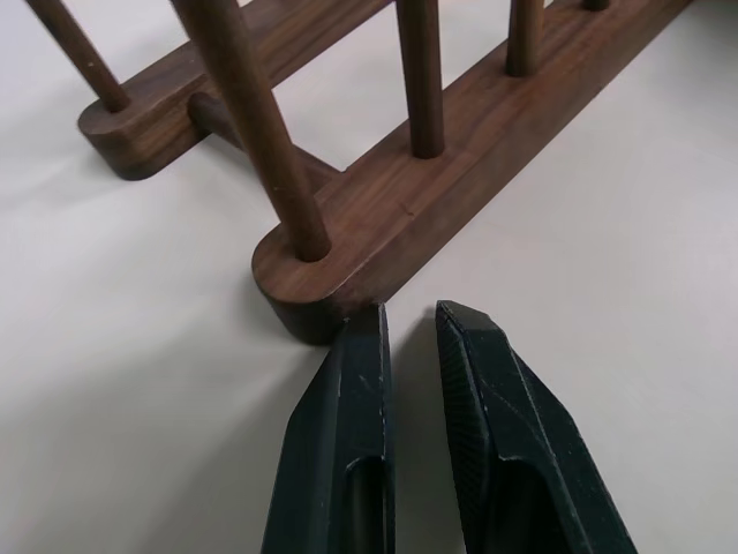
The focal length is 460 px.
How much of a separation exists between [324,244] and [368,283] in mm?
13

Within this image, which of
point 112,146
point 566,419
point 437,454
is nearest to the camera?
point 566,419

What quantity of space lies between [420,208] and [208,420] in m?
0.066

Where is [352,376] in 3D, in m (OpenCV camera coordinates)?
(-0.003, 0.015, 0.071)

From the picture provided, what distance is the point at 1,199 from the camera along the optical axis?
0.525 ft

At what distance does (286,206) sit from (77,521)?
3.07 inches

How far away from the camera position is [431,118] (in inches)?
3.96

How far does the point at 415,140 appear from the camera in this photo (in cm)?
10.5

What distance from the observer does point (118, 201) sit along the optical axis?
0.149 m

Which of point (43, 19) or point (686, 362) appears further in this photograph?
point (43, 19)

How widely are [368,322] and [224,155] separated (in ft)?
0.307

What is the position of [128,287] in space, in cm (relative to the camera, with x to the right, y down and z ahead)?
(-6.6, 0.2, 12.5)

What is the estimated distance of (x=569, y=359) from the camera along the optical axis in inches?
3.75

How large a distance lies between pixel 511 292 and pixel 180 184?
11.0 cm

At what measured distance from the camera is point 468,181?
108mm

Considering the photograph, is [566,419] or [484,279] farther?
[484,279]

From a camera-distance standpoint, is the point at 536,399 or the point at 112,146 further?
the point at 112,146

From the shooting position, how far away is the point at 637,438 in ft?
0.279

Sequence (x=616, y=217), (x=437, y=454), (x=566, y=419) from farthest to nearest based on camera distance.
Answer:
(x=616, y=217), (x=437, y=454), (x=566, y=419)

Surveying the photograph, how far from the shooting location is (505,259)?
0.112 metres

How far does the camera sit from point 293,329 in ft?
0.340

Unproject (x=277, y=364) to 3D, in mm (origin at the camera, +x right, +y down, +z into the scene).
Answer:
(-21, 20, 105)

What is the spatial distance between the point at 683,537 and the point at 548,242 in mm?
64
